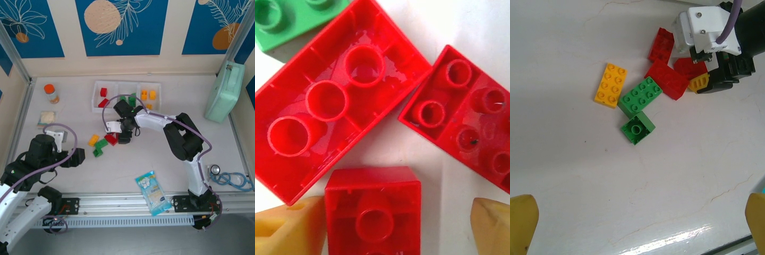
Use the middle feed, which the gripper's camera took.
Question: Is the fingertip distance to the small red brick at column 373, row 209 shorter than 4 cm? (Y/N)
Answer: Y

